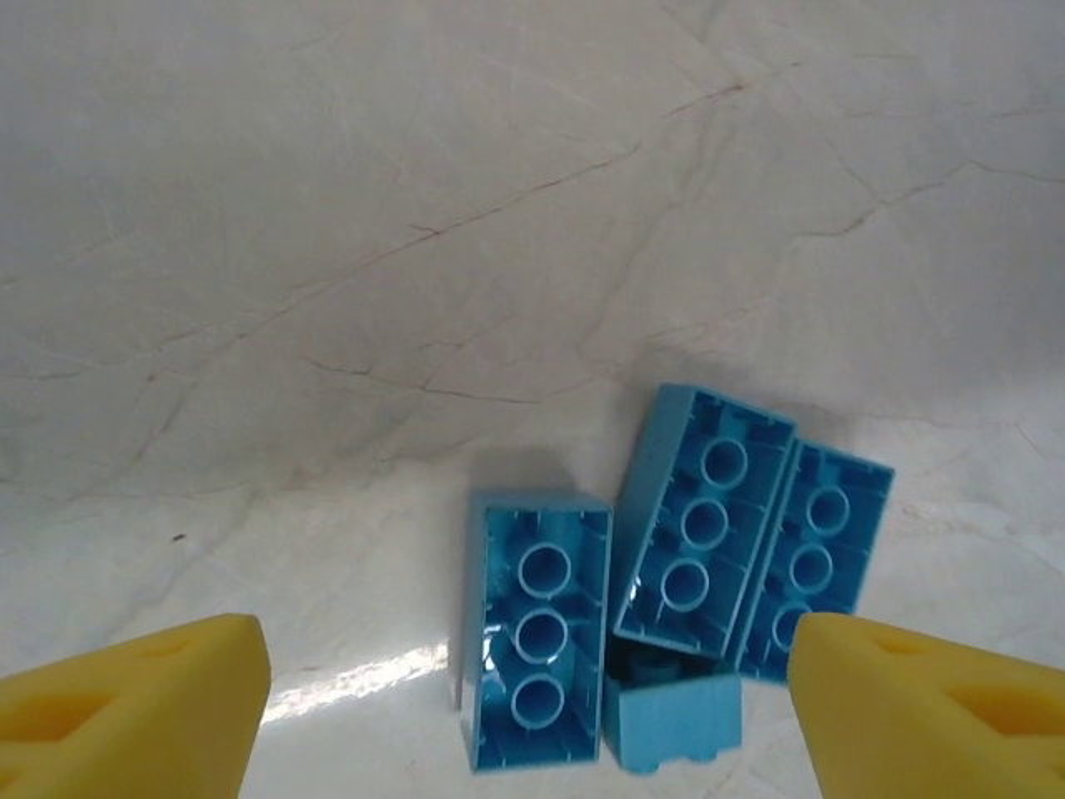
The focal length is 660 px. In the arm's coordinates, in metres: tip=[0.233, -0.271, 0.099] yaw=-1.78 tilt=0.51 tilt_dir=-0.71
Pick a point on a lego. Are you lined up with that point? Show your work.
Lego: pixel (671, 703)
Where the gripper would land: (445, 535)
Offset right in the image: about 0.047 m
Offset up in the image: about -0.036 m
Image right, in the arm's axes = (cos(yaw), sin(yaw)) = (cos(-1.78), sin(-1.78)) = (-0.208, -0.978)
Image up, in the arm's axes = (-sin(yaw), cos(yaw)) = (0.978, -0.208)
Move = offset right * image right + offset up * image up = 0.047 * (-0.208, -0.978) + (-0.036) * (0.978, -0.208) = (-0.045, -0.038) m
Target = tip + move = (0.233, -0.271) + (-0.045, -0.038) = (0.188, -0.309) m
Length of the move = sqrt((-0.045)^2 + (-0.038)^2) = 0.059 m
Lined up (within 0.02 m)? 0.059 >= 0.02, so no
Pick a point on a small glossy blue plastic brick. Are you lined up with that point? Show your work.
Small glossy blue plastic brick: pixel (538, 556)
Where the gripper would land: (445, 535)
Offset right in the image: about 0.019 m
Offset up in the image: about -0.002 m
Image right, in the arm's axes = (cos(yaw), sin(yaw)) = (cos(-1.78), sin(-1.78)) = (-0.208, -0.978)
Image up, in the arm's axes = (-sin(yaw), cos(yaw)) = (0.978, -0.208)
Move = offset right * image right + offset up * image up = 0.019 * (-0.208, -0.978) + (-0.002) * (0.978, -0.208) = (-0.006, -0.018) m
Target = tip + move = (0.233, -0.271) + (-0.006, -0.018) = (0.227, -0.289) m
Length of the move = sqrt((-0.006)^2 + (-0.018)^2) = 0.019 m
Lined up (within 0.02 m)? 0.019 < 0.02, so yes
